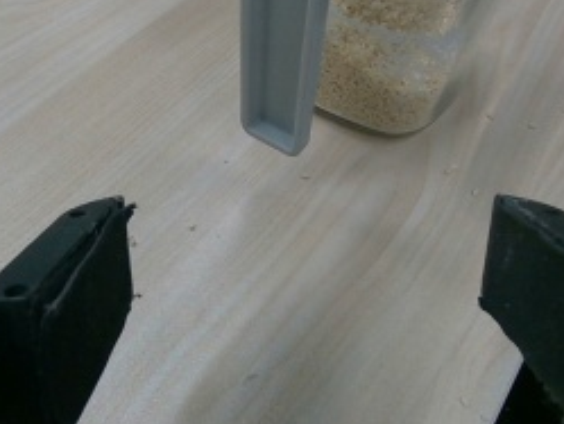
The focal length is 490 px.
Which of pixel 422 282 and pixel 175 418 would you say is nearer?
pixel 175 418

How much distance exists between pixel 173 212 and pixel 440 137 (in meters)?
0.103

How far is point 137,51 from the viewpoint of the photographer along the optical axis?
209 mm

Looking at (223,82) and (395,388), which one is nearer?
(395,388)

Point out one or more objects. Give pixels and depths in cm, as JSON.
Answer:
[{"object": "container", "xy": [390, 39], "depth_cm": 15.0}]

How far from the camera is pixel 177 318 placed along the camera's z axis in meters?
0.148

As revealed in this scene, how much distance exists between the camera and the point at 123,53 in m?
0.208

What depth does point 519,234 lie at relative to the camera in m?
0.089

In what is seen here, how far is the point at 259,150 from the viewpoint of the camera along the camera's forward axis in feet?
0.596

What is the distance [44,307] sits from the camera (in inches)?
2.58

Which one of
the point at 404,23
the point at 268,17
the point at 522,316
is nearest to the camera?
the point at 522,316

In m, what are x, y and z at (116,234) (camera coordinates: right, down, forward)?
(-0.030, 0.004, 0.090)

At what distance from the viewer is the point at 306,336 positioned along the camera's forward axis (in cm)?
14.6

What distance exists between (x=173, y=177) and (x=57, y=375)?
112 mm

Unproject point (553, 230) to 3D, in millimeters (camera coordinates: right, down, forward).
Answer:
(45, 3, 83)

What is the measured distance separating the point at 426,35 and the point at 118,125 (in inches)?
4.55

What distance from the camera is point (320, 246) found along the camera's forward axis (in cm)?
16.2

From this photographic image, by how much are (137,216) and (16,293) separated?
0.101 m
